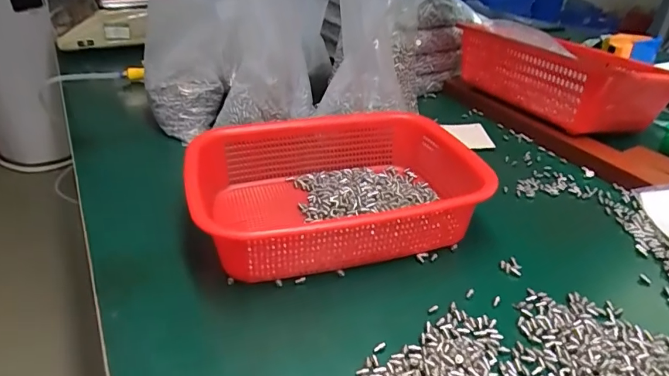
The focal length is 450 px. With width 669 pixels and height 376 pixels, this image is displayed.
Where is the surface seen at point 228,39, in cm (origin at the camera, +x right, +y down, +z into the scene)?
(-16.1, -22.5, 68.4)

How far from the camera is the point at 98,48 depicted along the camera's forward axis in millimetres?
1044

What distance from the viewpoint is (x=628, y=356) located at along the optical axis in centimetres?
33.4

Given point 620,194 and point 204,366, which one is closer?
point 204,366

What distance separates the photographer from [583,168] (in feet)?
1.922

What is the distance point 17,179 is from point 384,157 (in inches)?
97.94

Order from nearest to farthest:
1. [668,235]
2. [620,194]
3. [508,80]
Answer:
[668,235] < [620,194] < [508,80]

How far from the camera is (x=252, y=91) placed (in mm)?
635

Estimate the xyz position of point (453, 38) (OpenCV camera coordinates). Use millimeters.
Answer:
(205, -258, 782)

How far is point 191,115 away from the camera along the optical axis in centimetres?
65.6

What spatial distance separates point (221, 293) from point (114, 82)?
0.688 meters

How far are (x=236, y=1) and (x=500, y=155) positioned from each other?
42.3cm

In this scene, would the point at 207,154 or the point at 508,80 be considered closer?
the point at 207,154

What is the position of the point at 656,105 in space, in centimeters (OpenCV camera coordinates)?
(45.1, -11.5, 63.4)

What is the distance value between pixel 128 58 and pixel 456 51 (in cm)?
74.7

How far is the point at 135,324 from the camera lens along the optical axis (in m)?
0.371

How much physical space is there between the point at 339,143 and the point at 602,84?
34.0cm

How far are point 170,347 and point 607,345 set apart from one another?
0.338 m

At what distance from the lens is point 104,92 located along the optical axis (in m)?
0.926

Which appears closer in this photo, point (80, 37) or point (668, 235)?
point (668, 235)

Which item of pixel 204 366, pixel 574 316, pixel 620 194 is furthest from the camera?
pixel 620 194

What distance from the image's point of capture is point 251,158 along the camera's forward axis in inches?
21.08

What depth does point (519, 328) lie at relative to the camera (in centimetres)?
36.6
